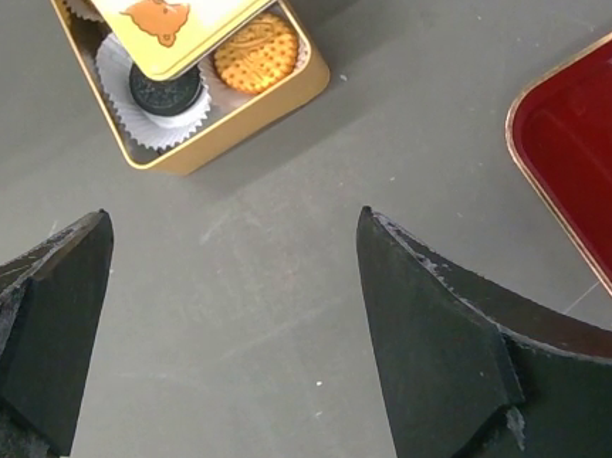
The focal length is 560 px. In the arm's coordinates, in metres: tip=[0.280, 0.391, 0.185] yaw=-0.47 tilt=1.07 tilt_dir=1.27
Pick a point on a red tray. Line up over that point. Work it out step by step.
Red tray: at (607, 131)
Spot straight below the gripper: (327, 236)
Error right in the picture ≈ 0.139 m
Error up in the picture ≈ 0.051 m
Picture right, in the arm's axes = (cos(yaw), sin(yaw)) = (cos(-0.47), sin(-0.47)) = (0.892, -0.453)
Picture up, in the arm's axes = (-sin(yaw), cos(yaw)) = (0.453, 0.892)
Move = error right · picture right + error up · picture up = 0.139 · (0.892, -0.453) + 0.051 · (0.453, 0.892) = (0.147, -0.017) m
Goal = tip + move = (0.280, 0.391) + (0.147, -0.017) = (0.427, 0.374) m
Distance to move = √(0.147² + (-0.017)²) = 0.148 m
Already lined up (within 0.02 m)? 0.148 ≥ 0.02, so no
